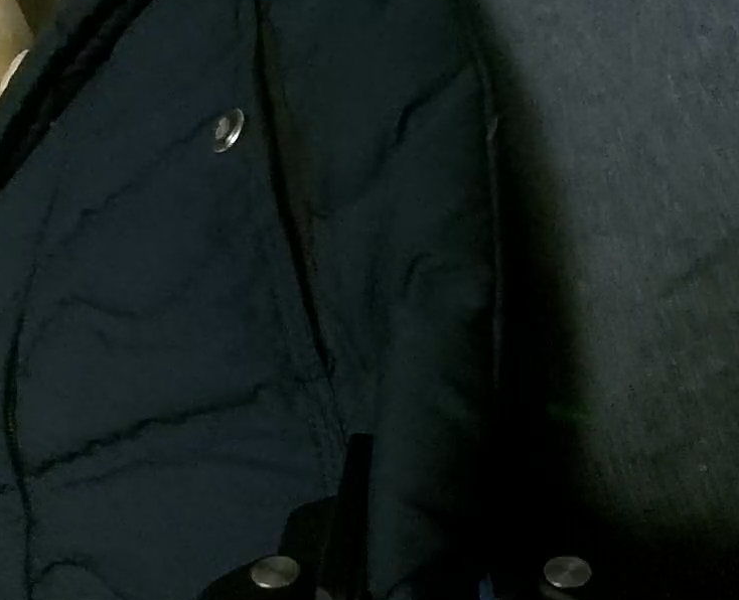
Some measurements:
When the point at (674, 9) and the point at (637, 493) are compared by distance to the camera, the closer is the point at (637, 493).
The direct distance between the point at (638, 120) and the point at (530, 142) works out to 28 millimeters.
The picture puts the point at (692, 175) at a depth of 108 millimeters.
